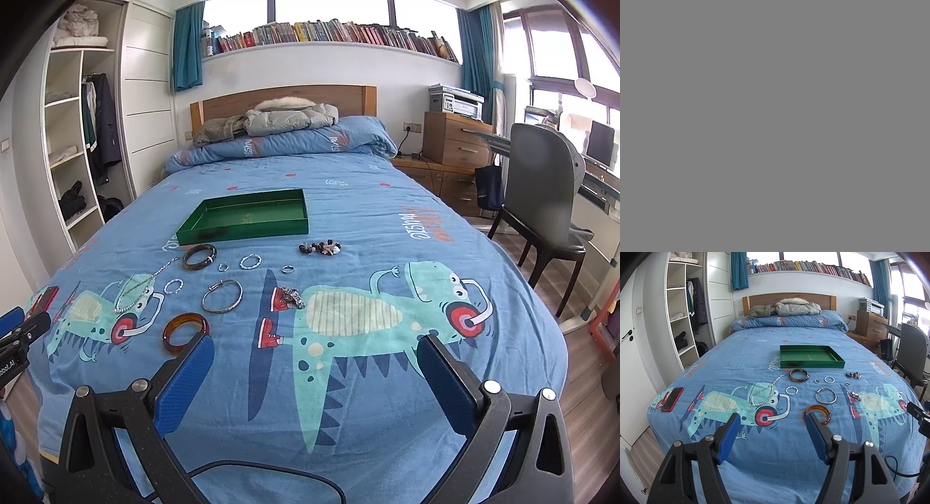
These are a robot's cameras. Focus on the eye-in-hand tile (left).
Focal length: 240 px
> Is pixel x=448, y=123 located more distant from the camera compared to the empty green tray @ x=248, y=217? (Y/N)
Y
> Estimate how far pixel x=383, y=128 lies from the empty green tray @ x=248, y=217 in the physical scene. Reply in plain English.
Between the empty green tray @ x=248, y=217 and pixel x=383, y=128, the distance is 137.9 cm.
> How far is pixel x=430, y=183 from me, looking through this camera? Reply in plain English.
From where the picture was taken, pixel x=430, y=183 is about 160.3 cm away.
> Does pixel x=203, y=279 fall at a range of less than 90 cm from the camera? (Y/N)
Y
